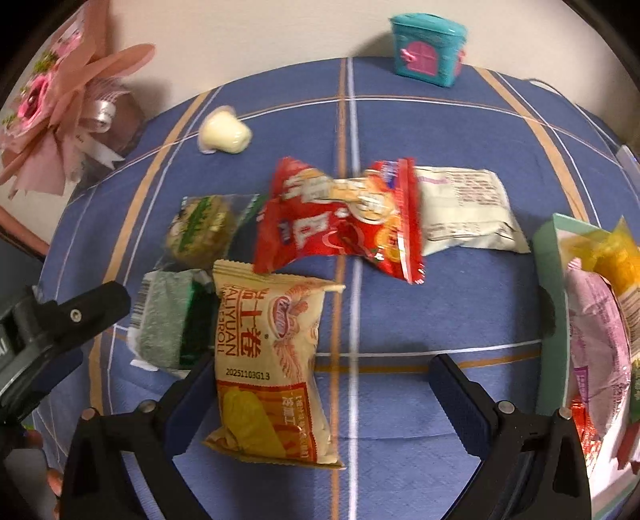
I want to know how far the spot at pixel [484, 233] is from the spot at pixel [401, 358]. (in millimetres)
81mm
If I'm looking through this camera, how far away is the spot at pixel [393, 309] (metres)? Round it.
0.12m
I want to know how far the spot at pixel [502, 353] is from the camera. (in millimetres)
103mm
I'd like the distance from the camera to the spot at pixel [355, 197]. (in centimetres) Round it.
10cm
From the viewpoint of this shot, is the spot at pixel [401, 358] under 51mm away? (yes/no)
no
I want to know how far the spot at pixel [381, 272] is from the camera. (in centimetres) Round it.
13cm
